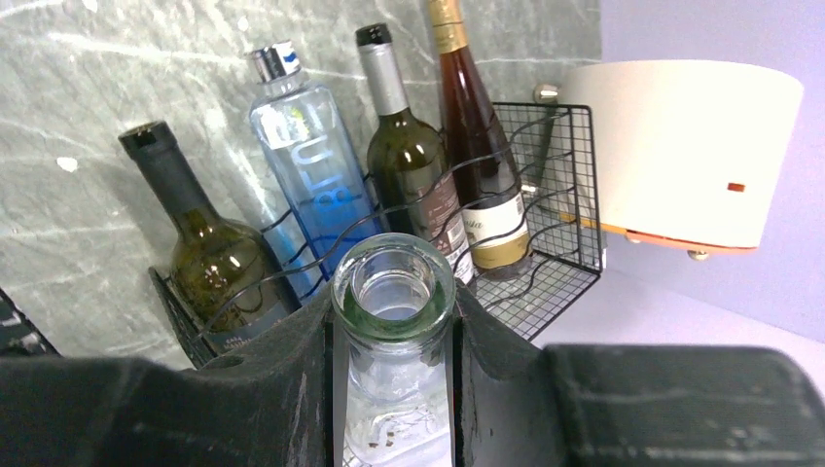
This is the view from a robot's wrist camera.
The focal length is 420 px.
With the camera held level facing south, which way from centre lies the dark green bottle at (222, 257), east or west? Answer: East
If the image were displayed upside down on a monitor, which of the blue-tinted bottle at (296, 122) or the dark green bottle at (222, 257) would a viewer see further up the screen? Answer: The dark green bottle
If a printer prints this photo starting from its bottom edge, which of the blue-tinted bottle at (296, 122) or the dark green bottle at (222, 257) gets printed first? Answer: The dark green bottle
